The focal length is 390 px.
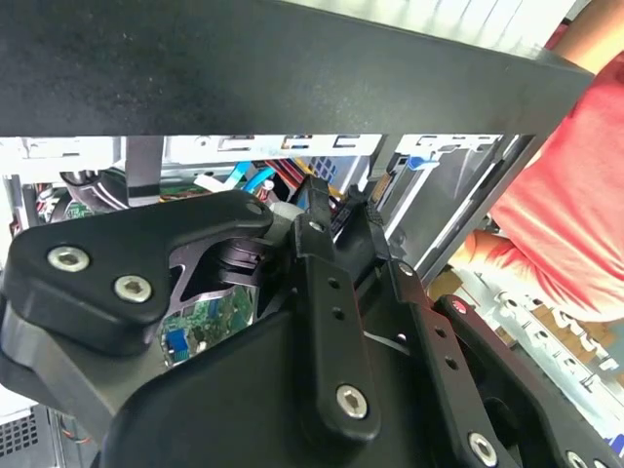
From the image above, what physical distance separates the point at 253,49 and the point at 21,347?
0.259ft

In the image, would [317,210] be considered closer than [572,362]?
Yes

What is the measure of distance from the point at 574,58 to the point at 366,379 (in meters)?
0.621

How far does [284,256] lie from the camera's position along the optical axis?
0.117 meters

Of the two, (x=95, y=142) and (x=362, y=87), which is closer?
(x=95, y=142)

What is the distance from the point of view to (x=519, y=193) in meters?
0.760

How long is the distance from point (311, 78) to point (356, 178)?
107 millimetres

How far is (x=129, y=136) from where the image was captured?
98mm

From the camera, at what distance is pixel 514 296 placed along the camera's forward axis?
2.549 meters

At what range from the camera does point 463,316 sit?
11.6 cm

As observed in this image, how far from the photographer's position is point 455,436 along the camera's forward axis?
0.069 meters

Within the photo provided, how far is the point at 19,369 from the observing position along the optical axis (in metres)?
0.070

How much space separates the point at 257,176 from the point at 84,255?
0.454 ft

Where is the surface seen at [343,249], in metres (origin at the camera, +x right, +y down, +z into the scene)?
(0.013, 0.007, 0.156)

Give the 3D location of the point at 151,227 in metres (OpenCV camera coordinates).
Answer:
(-0.036, -0.001, 0.086)

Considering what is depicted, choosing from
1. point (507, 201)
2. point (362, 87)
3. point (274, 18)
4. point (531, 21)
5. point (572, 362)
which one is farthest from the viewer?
point (572, 362)

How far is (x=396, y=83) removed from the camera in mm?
128
